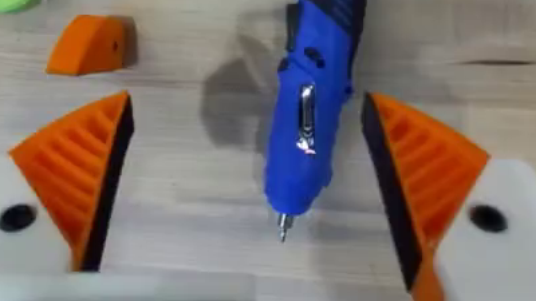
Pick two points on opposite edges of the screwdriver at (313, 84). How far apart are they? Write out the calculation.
Physical span ≈ 5.3 cm
Edge pixels: (277, 79), (351, 90)
Apparent span = sqrt((351 - 277)^2 + (90 - 79)^2) = 75 px
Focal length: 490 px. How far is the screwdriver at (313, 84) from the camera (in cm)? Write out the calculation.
Distance = focal length * physical span / apparent span = 490 * 5.3 / 75 = 34.6 cm
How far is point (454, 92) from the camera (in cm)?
37.2
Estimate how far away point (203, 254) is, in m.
0.394
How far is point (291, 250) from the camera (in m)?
0.389
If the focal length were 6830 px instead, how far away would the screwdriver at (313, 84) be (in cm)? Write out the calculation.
Distance = focal length * physical span / apparent span = 6830 * 5.3 / 75 = 482.7 cm
